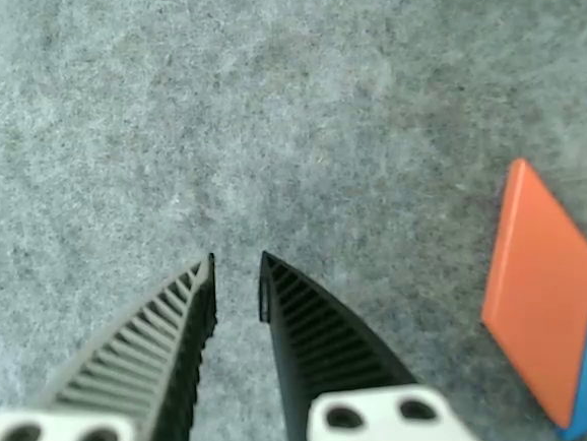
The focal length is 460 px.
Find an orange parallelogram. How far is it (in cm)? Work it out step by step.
Pixel: (539, 316)
Edge pixels: (535, 172), (535, 397)
Span in the image = 397 - 172 = 225 px
True span: about 6.4 cm
Distance from the camera = focal length * true span / span in the image = 460 * 6.4 / 225 = 13.1 cm
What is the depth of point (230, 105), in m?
0.161
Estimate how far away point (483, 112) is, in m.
0.144
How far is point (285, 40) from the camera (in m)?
0.158
